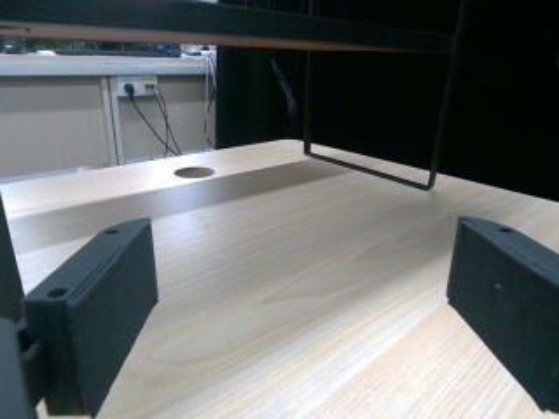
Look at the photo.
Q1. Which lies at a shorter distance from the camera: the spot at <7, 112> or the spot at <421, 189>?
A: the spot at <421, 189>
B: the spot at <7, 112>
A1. A: the spot at <421, 189>

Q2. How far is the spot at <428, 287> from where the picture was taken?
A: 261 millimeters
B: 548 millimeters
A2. A: 261 millimeters

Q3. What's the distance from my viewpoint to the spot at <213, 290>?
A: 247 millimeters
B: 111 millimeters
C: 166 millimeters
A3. A: 247 millimeters

